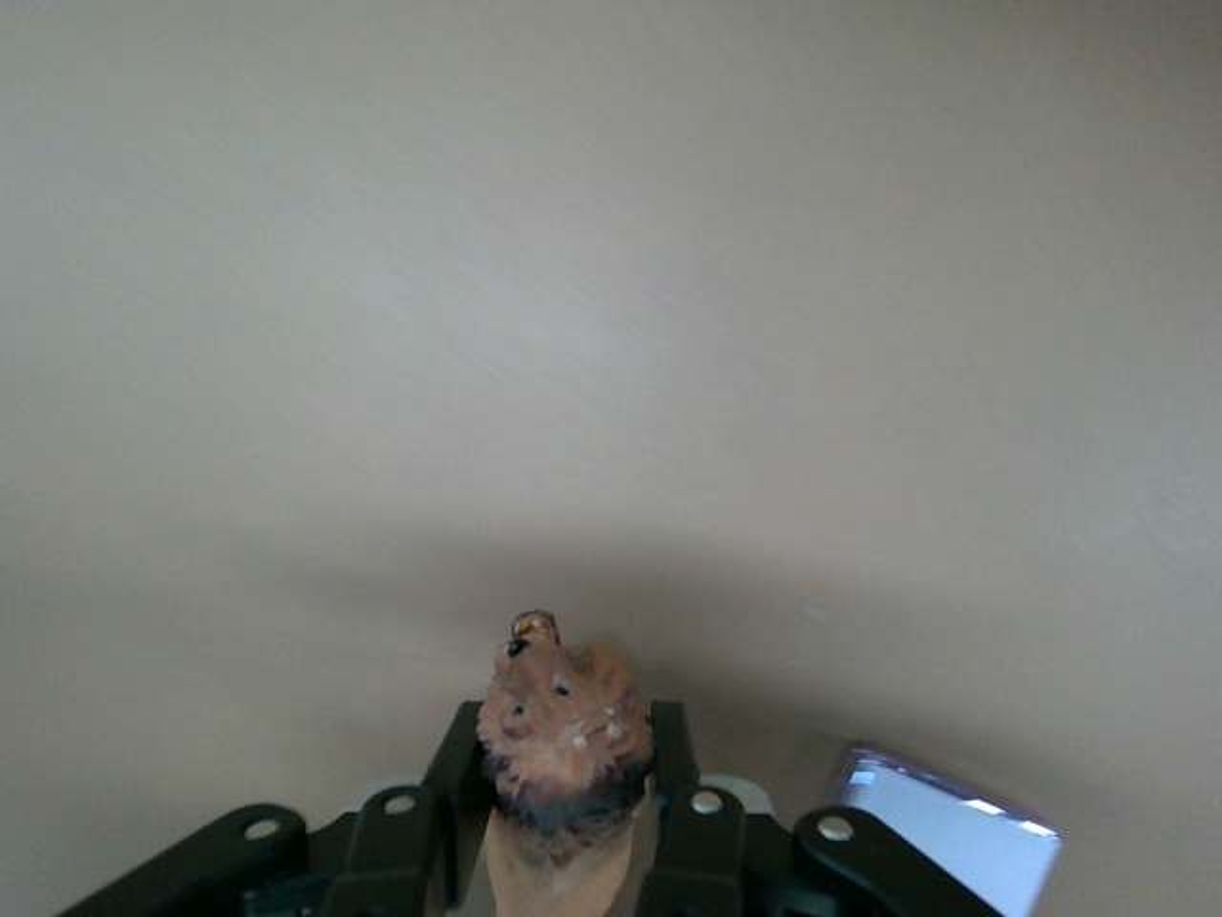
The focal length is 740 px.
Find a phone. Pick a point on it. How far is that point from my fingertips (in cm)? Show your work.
Where the fingertips would meet: pixel (570, 746), depth ≈ 16.4 cm
Phone: pixel (990, 845), depth ≈ 25.2 cm
Ahead = object depth - fingertip depth = 25.2 - 16.4 = 8.8 cm
Right of the fingertips ≈ 13.9 cm
Down from the fingertips ≈ 6.8 cm
Total distance = sqrt(ahead^2 + right^2 + down^2) = sqrt(8.8^2 + 13.9^2 + 6.8^2) = 17.8 cm
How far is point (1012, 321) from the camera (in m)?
0.26
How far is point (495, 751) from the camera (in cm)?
13.1
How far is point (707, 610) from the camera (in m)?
0.26
